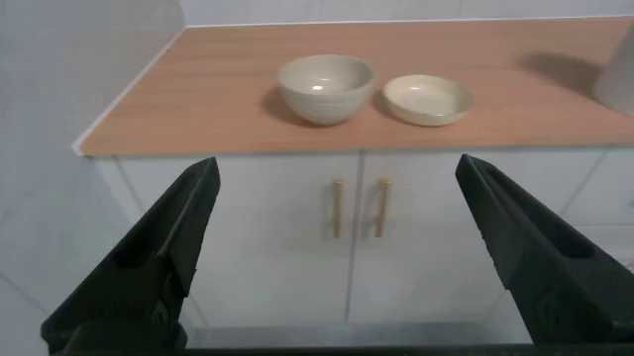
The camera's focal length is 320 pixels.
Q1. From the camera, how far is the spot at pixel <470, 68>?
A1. Approx. 656 mm

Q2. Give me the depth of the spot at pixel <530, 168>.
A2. Approx. 532 mm

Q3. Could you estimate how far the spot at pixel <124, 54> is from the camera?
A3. Approx. 586 mm

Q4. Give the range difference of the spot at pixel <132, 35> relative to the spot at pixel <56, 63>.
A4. Approx. 169 mm

